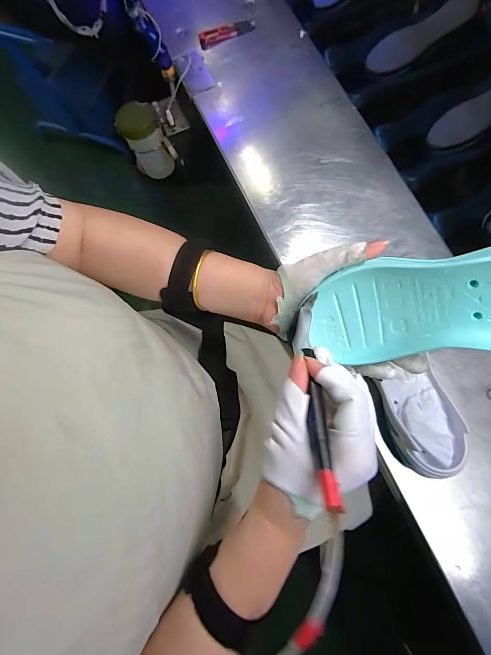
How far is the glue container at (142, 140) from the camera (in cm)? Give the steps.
Edge pixels: (127, 103), (165, 178)
Real span: about 17.0 cm
Apparent span = sqrt((165 - 127)^2 + (178 - 103)^2) = 84 px
Focal length: about 330 px
Distance from the camera = focal length * real span / apparent span = 330 * 17.0 / 84 = 66.8 cm
